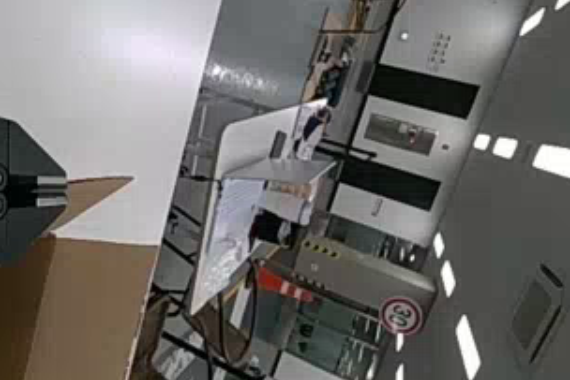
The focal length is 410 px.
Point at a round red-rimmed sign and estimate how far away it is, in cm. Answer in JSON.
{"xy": [402, 315], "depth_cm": 458.4}
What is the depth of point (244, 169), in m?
1.184
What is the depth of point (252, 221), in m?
1.493
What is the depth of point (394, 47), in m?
9.322
